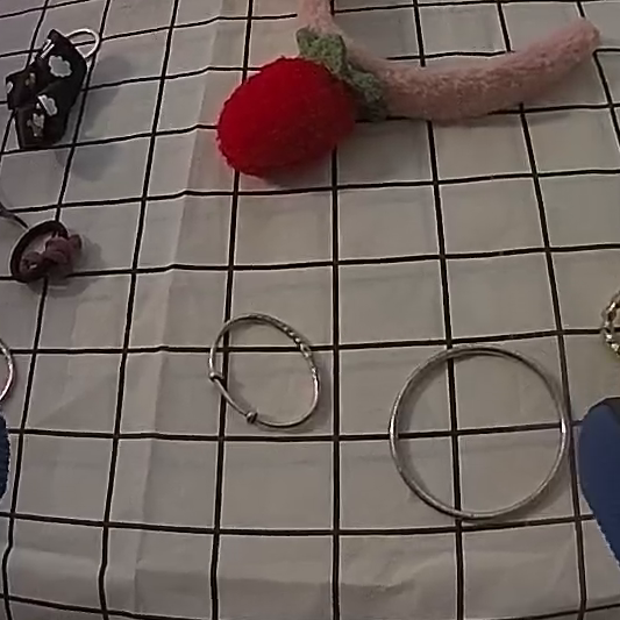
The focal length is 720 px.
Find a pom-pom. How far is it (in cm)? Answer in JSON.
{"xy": [286, 118], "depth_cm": 32.2}
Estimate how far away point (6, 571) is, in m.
0.268
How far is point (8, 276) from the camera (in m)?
0.344
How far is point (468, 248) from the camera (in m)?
0.312
